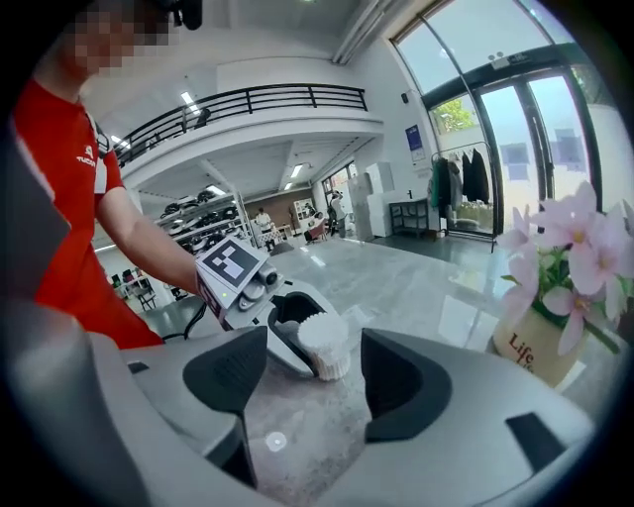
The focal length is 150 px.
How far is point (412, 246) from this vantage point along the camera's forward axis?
8.124ft

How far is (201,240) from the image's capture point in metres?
2.269

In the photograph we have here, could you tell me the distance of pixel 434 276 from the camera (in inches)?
12.45

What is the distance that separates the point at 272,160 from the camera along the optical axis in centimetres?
358.6

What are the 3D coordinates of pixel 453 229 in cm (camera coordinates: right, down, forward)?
(267.3, -45.0, 233.0)

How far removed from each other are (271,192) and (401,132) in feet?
15.396

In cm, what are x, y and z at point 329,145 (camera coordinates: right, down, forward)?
(30.9, -283.3, 344.8)

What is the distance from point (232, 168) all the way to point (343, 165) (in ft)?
11.270

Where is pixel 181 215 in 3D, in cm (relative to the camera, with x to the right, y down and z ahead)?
(-225.1, -60.8, 192.9)

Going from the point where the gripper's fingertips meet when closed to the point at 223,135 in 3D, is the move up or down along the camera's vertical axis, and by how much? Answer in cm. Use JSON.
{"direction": "up", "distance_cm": 202.6}

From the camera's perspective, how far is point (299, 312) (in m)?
0.224

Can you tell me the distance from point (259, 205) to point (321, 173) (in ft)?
8.777

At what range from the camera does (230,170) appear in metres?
3.352

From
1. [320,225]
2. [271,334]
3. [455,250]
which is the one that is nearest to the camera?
[271,334]

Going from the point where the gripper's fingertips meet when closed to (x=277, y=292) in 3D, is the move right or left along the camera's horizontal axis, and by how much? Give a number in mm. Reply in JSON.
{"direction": "left", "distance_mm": 49}

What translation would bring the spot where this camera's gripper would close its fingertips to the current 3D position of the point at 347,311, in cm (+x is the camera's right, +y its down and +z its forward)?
(7.1, 7.5, 19.9)

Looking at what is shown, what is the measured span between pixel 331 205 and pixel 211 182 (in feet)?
11.598

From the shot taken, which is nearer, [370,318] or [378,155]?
[370,318]

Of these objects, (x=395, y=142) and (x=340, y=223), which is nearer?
(x=395, y=142)

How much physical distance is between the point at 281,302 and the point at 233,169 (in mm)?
4456

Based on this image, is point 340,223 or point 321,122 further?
point 340,223

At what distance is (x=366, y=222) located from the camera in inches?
152.28

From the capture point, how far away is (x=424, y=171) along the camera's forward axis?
220.2 cm

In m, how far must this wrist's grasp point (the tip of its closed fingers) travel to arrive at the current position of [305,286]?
0.118

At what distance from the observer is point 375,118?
2430 millimetres

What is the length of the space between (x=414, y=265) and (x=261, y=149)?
11.977ft

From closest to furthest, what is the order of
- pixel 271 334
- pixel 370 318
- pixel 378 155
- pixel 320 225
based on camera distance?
pixel 271 334 < pixel 370 318 < pixel 378 155 < pixel 320 225
